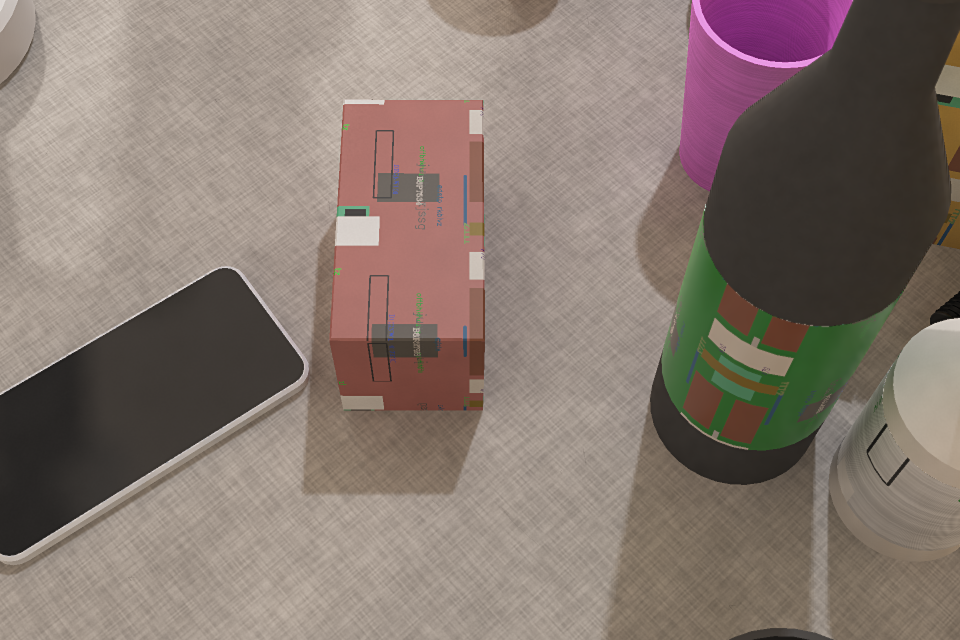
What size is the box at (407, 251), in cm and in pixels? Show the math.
True size ≈ 14.0 cm
Opposite edges: (407, 100), (407, 409)
Apparent size = 409 − 100 = 309 px
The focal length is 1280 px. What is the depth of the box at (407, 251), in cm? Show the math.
Depth = focal length × true size / apparent size = 1280 × 14.0 / 309 = 58.0 cm
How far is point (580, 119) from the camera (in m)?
0.665
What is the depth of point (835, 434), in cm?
58.2
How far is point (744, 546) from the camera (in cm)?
55.6
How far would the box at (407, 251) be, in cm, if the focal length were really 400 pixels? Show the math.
Depth = focal length × true size / apparent size = 400 × 14.0 / 309 = 18.1 cm
